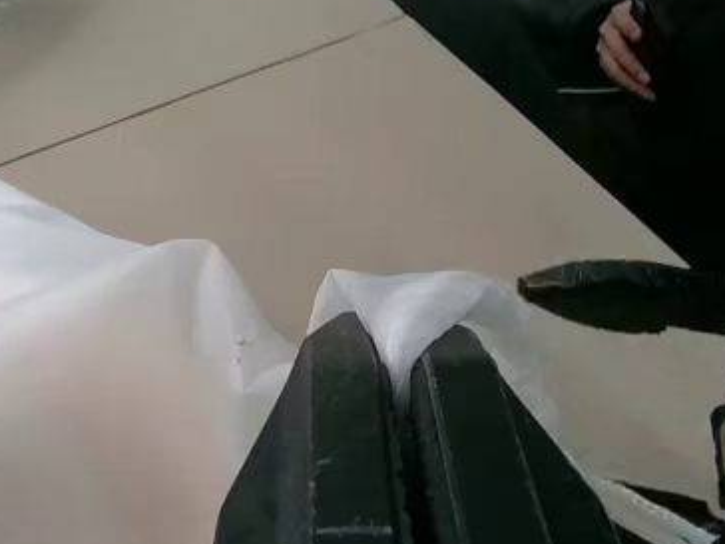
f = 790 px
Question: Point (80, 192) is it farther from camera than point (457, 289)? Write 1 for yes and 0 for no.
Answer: 1

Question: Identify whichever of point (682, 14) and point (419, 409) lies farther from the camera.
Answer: Point (682, 14).

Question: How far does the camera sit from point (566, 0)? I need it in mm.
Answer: 1048 millimeters.

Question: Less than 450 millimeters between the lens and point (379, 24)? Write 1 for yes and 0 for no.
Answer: 0

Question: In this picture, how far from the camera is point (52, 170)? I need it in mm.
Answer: 277 millimeters.

